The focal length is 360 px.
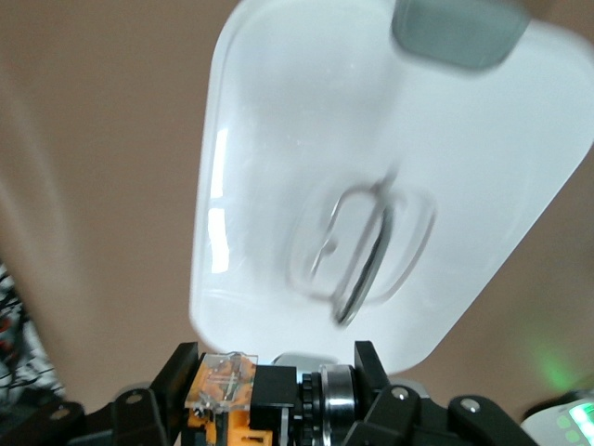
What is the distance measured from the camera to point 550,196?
24.8 cm

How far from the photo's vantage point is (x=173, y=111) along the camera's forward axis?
1.187ft

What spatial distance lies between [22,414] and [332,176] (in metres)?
0.89

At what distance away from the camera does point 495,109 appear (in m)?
0.21

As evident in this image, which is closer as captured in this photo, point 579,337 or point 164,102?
point 164,102

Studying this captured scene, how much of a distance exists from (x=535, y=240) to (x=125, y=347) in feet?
2.16

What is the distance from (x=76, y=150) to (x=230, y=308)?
250mm

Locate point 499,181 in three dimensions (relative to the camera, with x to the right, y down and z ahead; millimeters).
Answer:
(135, -29, 240)

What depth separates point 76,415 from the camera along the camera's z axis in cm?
10.3

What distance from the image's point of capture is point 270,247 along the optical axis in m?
0.28

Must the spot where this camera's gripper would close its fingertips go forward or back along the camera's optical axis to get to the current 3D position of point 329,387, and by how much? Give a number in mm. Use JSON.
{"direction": "back", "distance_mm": 28}

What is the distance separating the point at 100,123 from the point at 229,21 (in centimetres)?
24.4

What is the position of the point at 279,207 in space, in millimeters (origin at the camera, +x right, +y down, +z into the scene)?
(-13, -12, 254)

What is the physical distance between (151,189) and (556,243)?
0.52 meters

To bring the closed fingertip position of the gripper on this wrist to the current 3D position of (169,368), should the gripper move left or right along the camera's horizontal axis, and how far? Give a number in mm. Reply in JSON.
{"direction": "left", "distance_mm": 37}

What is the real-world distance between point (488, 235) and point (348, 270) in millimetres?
109

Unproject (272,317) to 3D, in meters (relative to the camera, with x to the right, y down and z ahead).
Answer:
(-0.024, 0.083, 0.322)

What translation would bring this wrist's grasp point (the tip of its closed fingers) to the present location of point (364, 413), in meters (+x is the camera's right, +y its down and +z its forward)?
(0.034, 0.007, -0.037)

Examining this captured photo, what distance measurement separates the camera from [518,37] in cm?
17.9

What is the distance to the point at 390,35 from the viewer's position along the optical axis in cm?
18.5

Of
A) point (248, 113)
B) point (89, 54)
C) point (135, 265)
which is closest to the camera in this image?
point (248, 113)

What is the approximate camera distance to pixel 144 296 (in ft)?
1.76

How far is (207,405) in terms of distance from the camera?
125mm

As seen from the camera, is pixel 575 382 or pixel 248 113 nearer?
pixel 248 113

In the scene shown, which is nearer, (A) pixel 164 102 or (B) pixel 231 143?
(B) pixel 231 143

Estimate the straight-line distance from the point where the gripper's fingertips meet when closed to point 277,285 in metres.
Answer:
0.14

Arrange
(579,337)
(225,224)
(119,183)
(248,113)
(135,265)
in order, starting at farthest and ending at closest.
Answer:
(579,337) → (135,265) → (119,183) → (225,224) → (248,113)
